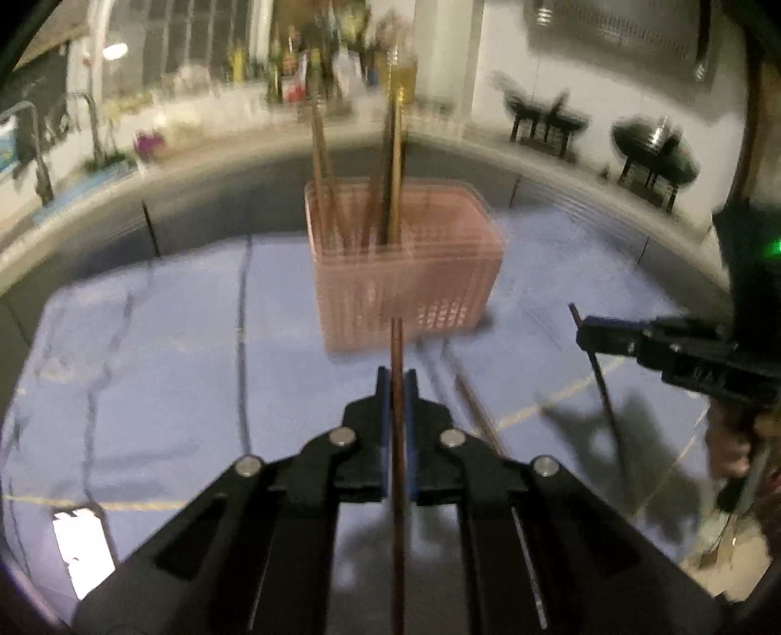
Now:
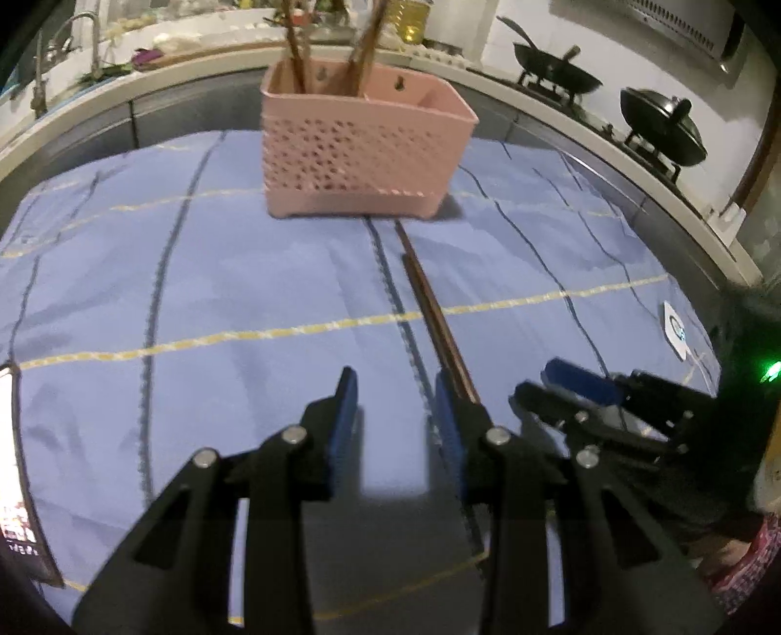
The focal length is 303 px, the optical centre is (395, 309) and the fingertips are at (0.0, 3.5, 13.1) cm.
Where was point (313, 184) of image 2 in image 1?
[367, 328]
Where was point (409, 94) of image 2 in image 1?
[435, 214]
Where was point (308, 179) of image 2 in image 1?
[362, 326]
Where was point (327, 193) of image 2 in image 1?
[380, 333]
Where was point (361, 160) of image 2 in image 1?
[409, 303]
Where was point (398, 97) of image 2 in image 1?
[424, 219]
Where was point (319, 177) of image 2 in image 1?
[371, 322]
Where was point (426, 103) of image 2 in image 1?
[452, 220]
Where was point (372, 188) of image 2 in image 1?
[420, 321]
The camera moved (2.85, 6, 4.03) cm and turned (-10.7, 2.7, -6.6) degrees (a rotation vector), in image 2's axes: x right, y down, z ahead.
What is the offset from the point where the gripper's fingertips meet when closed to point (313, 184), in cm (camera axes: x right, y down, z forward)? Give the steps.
Same point in image 1: (367, 328)
Lens distortion: too large to triangulate
Depth ≈ 21.1 cm
Right of the camera ≈ -6.3 cm
Down from the camera ≈ -9.5 cm
Offset = (right, down, depth) - fingertips = (-6.3, -9.5, 21.1) - (0.0, 3.5, 13.1) = (-6.3, -13.0, 8.0) cm
Between the fingers? no
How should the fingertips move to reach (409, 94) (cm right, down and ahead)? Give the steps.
Same point in image 1: (435, 214)
Lens distortion: too large to triangulate
Depth ≈ 24.0 cm
Right of the camera ≈ 1.3 cm
Down from the camera ≈ -20.9 cm
Offset = (right, down, depth) - fingertips = (1.3, -20.9, 24.0) - (0.0, 3.5, 13.1) = (1.3, -24.4, 10.9) cm
Between the fingers? no
